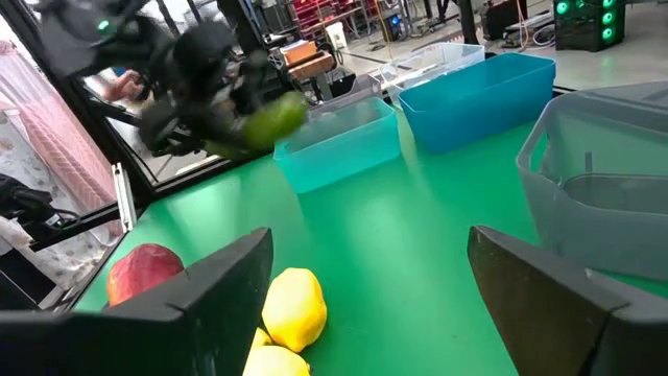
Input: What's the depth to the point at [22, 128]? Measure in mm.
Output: 2942 mm
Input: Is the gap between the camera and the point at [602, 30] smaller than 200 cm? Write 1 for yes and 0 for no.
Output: 0
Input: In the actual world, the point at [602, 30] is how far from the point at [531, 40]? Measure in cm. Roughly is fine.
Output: 87 cm
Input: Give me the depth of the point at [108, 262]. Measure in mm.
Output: 618 mm
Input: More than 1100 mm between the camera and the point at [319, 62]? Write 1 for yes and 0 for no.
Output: 1
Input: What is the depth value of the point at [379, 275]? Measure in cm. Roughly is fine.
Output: 35 cm
